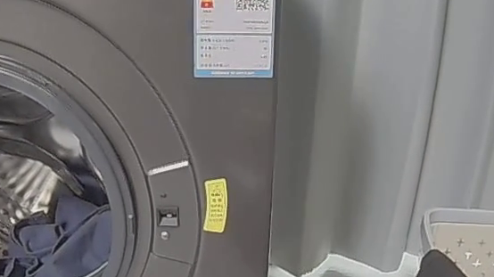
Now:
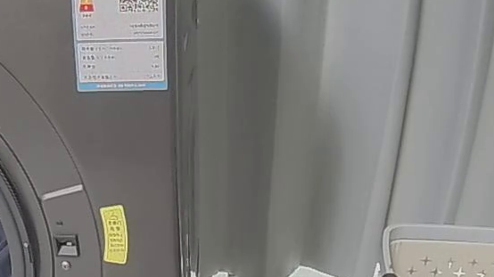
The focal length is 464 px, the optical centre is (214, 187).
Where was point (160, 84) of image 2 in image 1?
[266, 73]
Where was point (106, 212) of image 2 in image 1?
[210, 185]
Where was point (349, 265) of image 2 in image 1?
[379, 253]
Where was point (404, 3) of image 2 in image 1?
[434, 6]
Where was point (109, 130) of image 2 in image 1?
[218, 112]
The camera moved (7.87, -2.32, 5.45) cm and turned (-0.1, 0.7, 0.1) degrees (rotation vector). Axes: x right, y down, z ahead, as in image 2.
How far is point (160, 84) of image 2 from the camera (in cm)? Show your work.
In image 1: (266, 73)
Lens distortion: small
With the camera's turn undone = (266, 73) rotated by (0.1, -0.7, -0.1) degrees = (260, 72)
Parallax in x = 260 - 160 = 100 px
Pixels from centre = 260 - 214 = 46 px
Depth = (focal length * move right - pixels from centre * move ahead) / parallax = (464 * 7.87 - 46 * 5.45) / 100 = (3651.68 - 250.7) / 100 = 3400.98 / 100 = 34.0 cm
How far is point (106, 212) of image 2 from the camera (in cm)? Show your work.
In image 1: (210, 185)
Lens distortion: small
With the camera's turn undone = (210, 185) rotated by (0.1, -0.7, -0.1) degrees = (204, 184)
Parallax in x = 204 - 106 = 98 px
Pixels from centre = 204 - 214 = -10 px
Depth = (focal length * move right - pixels from centre * move ahead) / parallax = (464 * 7.87 - (-10) * 5.45) / 98 = (3651.68 - (-54.5)) / 98 = 3706.18 / 98 = 37.8 cm
